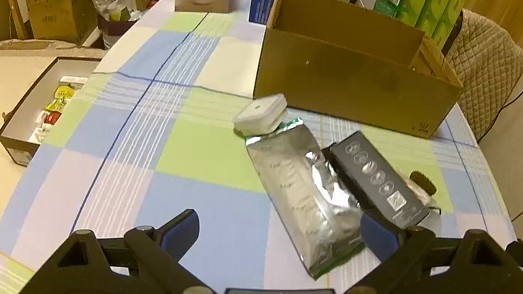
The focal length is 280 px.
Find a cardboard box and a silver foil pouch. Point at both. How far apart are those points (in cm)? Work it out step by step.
Cardboard box: at (339, 58), depth ≈ 37.1 cm
Silver foil pouch: at (320, 215), depth ≈ 28.7 cm
Gap in the image plane ≈ 19.8 cm
Depth gap = 37.1 − 28.7 = 8.4 cm
Distance = √(gap in the image plane² + depth gap²) = √(19.8² + 8.4²) = 21.5 cm
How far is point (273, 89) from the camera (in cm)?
42.5
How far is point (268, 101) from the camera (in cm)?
37.7
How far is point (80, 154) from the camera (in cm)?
30.1
